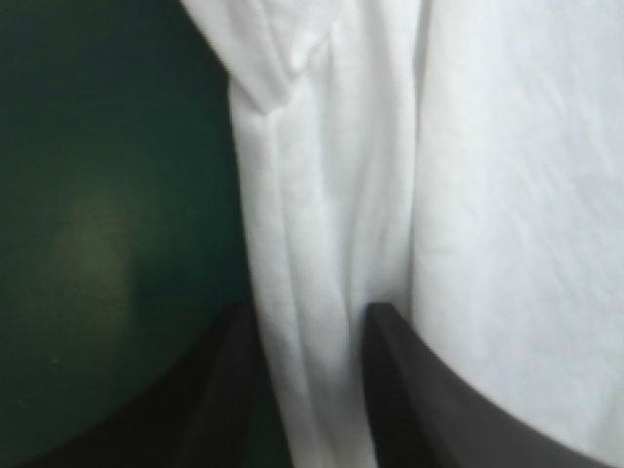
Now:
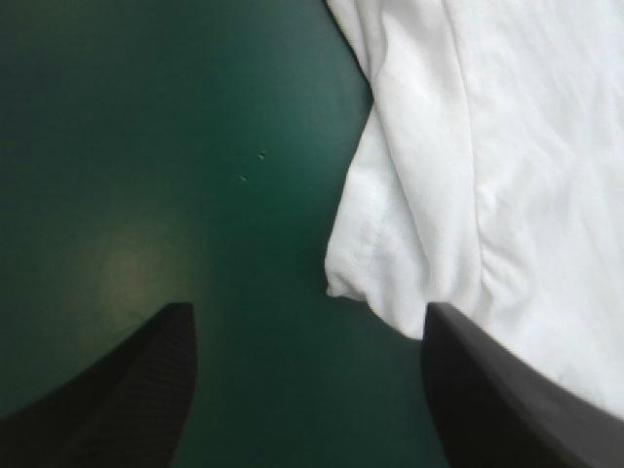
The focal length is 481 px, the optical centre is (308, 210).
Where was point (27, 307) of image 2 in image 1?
out of view
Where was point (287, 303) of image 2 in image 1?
out of view
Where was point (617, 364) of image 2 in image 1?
out of view
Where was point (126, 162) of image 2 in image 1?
out of view
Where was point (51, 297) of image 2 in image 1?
out of view
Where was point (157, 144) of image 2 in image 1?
out of view
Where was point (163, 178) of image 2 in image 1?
out of view
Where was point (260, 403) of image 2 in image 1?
out of view
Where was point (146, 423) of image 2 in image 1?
on the gripper
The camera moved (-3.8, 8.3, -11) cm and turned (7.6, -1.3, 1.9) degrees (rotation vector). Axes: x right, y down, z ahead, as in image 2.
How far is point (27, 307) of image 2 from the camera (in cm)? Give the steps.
Same point in image 1: out of view, so can't triangulate
Depth: about 23.2 cm
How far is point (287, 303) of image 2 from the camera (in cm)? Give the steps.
Same point in image 1: out of view, so can't triangulate
Depth: about 22.6 cm
